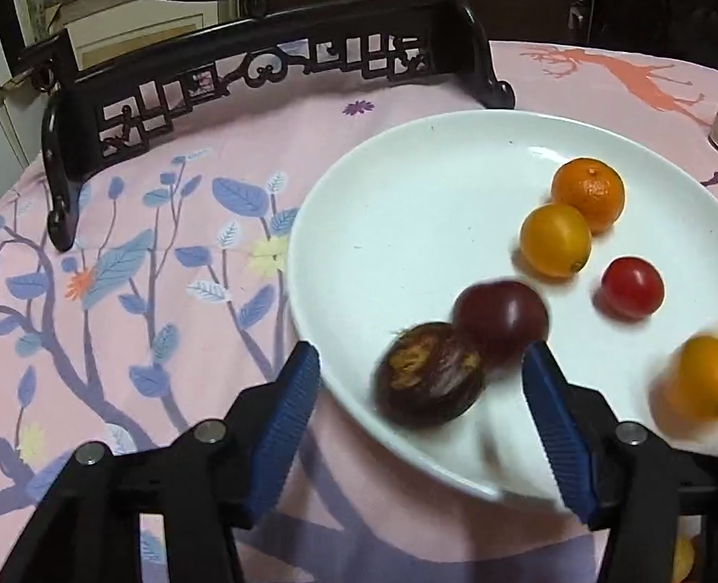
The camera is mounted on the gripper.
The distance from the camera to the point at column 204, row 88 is 30.6 centimeters.
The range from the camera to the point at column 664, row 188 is 22.4 centimeters.
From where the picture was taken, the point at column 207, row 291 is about 22.6 centimeters away.
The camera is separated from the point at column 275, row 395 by 9.7 centimeters.
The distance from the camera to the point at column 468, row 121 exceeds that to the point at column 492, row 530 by 12.6 centimeters.
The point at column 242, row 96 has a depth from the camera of 36.6 centimeters.
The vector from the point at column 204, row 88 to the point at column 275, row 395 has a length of 29.9 centimeters.
